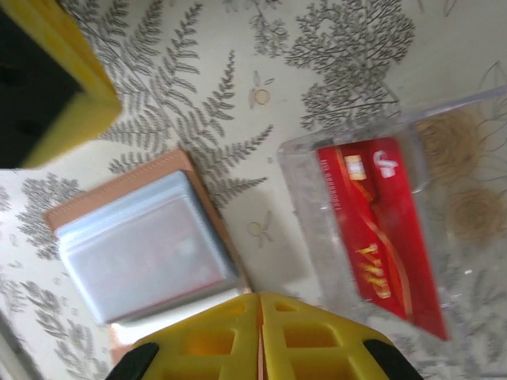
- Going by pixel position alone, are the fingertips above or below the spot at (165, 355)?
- above
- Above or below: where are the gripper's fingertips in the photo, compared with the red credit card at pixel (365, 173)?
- below
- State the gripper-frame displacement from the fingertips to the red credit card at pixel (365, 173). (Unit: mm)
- right 45 millimetres, up 24 millimetres, forward 49 millimetres
